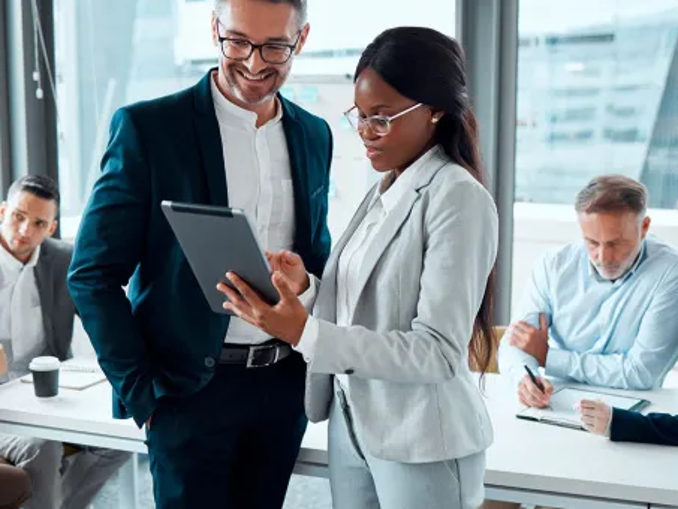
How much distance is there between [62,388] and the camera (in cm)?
252

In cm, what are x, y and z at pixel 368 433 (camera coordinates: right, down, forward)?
(5, 32, 156)

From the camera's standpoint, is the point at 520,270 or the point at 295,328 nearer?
the point at 295,328

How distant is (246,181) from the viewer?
1849 mm

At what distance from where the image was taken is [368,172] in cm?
404

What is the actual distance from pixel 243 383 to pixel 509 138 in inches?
90.0

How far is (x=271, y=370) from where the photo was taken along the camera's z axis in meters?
1.85

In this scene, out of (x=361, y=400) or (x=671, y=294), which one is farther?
(x=671, y=294)

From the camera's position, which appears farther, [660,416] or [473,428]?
[660,416]

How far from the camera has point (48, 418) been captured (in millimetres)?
2277

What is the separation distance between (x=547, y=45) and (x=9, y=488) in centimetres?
271

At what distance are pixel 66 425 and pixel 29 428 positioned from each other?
127mm

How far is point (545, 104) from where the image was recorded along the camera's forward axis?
3747 mm

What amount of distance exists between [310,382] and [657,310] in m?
1.30

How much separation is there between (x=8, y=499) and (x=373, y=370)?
5.00ft

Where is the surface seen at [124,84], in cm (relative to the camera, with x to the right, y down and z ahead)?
(-105, -83, 421)

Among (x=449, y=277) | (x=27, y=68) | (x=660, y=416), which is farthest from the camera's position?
(x=27, y=68)

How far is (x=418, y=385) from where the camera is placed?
154 centimetres

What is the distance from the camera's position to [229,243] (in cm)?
149

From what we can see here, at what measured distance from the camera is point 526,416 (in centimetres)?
225

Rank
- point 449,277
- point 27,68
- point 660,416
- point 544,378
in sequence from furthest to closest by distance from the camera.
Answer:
point 27,68, point 544,378, point 660,416, point 449,277

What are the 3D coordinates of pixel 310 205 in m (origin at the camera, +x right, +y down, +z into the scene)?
(-0.06, -0.11, 1.93)

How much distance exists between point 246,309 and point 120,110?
0.53 m
